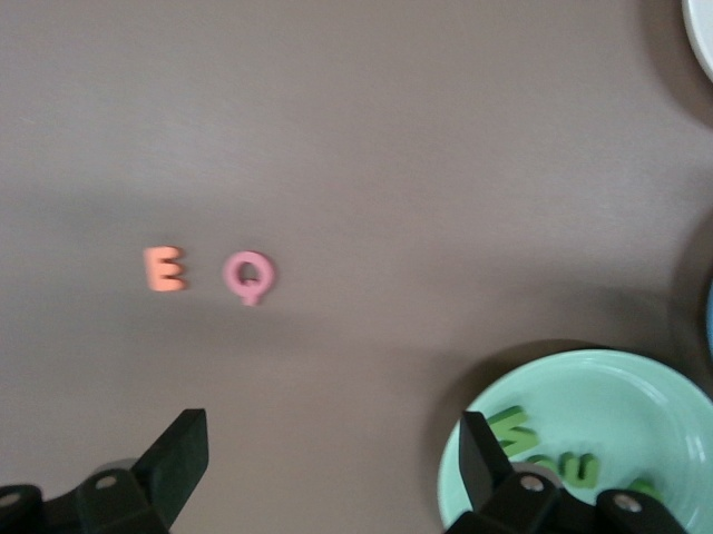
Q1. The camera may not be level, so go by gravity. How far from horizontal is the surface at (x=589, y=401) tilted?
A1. 2 degrees

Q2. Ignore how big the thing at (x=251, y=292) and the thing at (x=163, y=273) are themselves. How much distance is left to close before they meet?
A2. 2.7 centimeters

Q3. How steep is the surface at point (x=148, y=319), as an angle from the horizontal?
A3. 0 degrees

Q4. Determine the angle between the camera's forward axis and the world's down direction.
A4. 9 degrees

